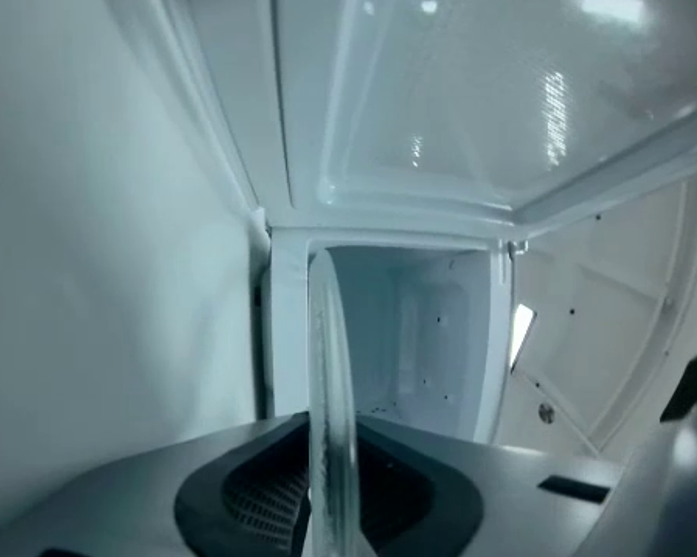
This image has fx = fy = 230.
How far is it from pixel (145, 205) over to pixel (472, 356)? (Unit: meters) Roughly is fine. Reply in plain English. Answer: The direct distance between pixel (145, 205) and pixel (472, 356) works out to 0.29 m.
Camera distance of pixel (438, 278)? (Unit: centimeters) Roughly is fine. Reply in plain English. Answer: Pixel (438, 278) appears at a camera distance of 32 cm.
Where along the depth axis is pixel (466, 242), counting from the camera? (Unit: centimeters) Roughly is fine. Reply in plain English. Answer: Pixel (466, 242) appears at a camera distance of 21 cm.
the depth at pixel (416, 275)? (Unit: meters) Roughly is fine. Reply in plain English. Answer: The camera sees pixel (416, 275) at a depth of 0.38 m.
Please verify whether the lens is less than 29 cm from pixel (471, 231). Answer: Yes
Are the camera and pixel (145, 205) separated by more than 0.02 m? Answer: Yes
